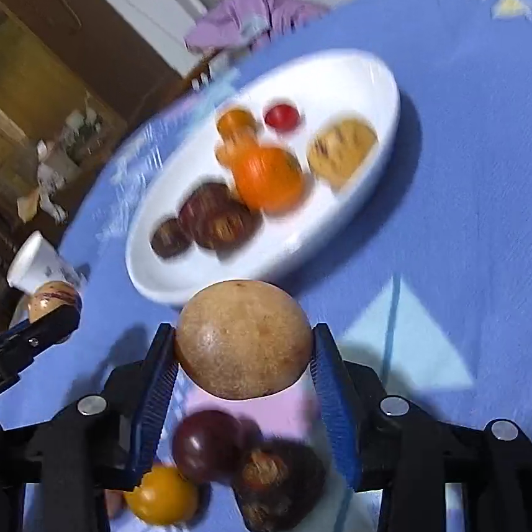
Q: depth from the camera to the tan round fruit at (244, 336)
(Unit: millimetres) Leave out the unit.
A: 106
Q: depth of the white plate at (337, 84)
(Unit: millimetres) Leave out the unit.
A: 300
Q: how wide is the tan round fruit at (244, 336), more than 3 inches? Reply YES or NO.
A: NO.
